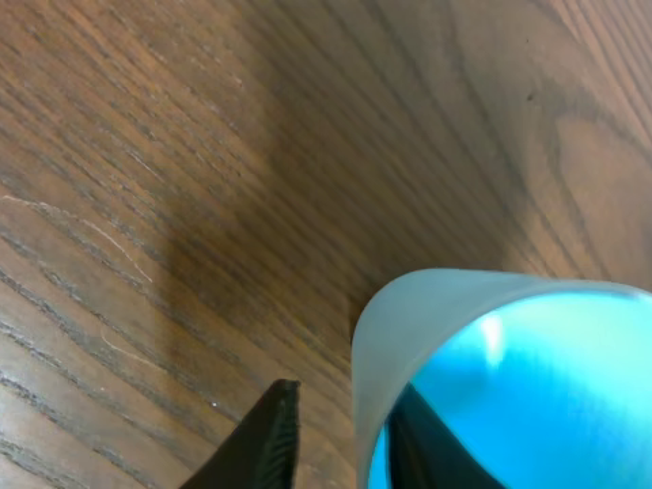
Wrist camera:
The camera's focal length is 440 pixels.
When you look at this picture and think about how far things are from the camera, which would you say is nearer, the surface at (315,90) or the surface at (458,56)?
surface at (315,90)
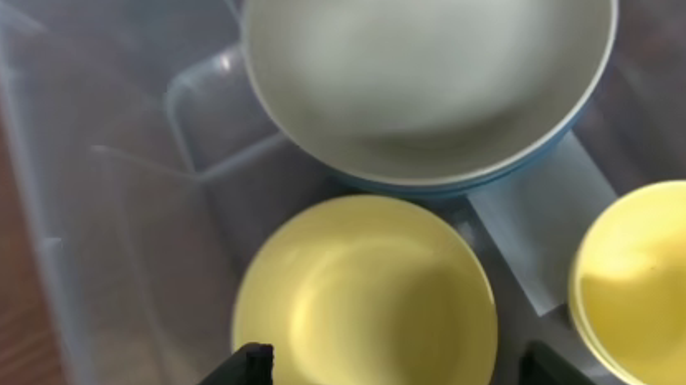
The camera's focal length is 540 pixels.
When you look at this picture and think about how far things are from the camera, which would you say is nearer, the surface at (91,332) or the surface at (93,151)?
surface at (91,332)
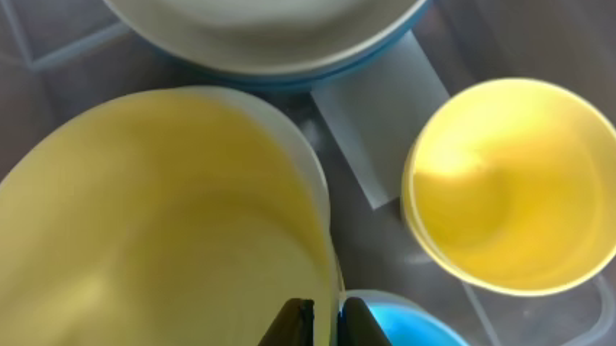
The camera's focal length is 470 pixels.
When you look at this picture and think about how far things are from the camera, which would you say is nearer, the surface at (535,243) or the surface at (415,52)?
surface at (535,243)
